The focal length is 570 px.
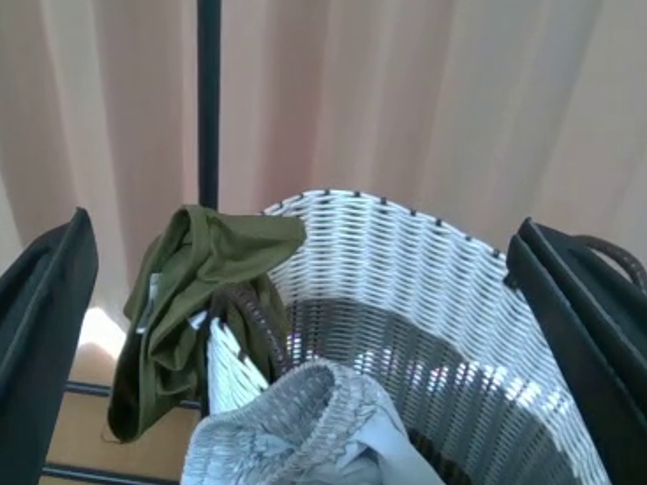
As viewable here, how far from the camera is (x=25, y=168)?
814 millimetres

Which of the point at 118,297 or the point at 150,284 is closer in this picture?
the point at 150,284

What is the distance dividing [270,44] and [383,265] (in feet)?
1.086

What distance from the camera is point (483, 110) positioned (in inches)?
34.16

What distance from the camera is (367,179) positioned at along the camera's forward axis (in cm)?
90.8

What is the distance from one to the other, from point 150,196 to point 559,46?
2.047ft

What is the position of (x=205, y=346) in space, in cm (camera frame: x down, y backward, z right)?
(8.2, -44.3, -9.4)

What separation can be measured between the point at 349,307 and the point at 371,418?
1.391 feet

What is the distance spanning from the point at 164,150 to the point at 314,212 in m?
0.281

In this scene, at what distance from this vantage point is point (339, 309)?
739mm

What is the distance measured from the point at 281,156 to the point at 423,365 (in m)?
0.375

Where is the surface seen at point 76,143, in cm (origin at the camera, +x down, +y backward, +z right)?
(-14.6, -81.8, -36.5)

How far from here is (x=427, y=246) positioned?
2.131ft

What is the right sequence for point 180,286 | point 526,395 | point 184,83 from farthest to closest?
point 184,83 > point 526,395 > point 180,286

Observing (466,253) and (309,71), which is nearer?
(466,253)

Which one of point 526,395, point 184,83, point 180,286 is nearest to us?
point 180,286

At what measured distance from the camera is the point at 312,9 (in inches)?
29.49

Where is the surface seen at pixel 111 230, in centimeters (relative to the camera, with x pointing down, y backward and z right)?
(-2.0, -92.1, -35.2)

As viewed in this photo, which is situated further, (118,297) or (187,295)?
(118,297)

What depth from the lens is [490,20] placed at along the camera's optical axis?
78.9 centimetres

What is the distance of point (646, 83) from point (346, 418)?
773 millimetres

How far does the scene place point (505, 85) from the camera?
0.848 meters

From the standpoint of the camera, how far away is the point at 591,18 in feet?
2.627
